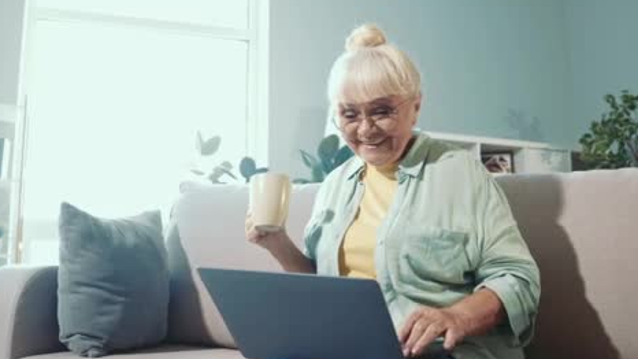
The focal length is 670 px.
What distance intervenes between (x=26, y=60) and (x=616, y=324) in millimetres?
3257

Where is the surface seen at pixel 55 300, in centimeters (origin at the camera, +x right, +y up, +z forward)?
(-65, -30, 163)

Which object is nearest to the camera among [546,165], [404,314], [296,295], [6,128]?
[296,295]

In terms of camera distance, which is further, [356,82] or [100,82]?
[100,82]

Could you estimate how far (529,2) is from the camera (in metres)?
4.79

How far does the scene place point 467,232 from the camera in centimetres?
115

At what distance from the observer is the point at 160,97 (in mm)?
3935

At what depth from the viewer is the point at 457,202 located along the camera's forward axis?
119 centimetres

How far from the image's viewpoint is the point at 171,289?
1.79 m

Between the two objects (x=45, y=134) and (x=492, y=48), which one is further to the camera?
(x=492, y=48)

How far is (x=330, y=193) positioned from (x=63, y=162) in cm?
265

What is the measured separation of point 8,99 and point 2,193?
49 cm

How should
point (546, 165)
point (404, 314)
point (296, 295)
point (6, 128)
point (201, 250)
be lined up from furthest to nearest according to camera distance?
point (546, 165) → point (6, 128) → point (201, 250) → point (404, 314) → point (296, 295)

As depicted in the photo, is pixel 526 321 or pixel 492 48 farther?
pixel 492 48

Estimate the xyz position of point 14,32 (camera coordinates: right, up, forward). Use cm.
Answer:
(-160, 77, 345)

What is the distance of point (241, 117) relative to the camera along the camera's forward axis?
4.14 meters

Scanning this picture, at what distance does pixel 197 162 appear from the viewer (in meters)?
3.90

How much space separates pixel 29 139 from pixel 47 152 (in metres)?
0.12

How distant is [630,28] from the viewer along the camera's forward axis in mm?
4322

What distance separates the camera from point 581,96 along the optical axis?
15.4 feet

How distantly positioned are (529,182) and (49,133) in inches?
114

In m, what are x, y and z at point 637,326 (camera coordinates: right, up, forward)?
(0.62, -0.29, 1.33)

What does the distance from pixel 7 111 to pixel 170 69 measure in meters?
1.04
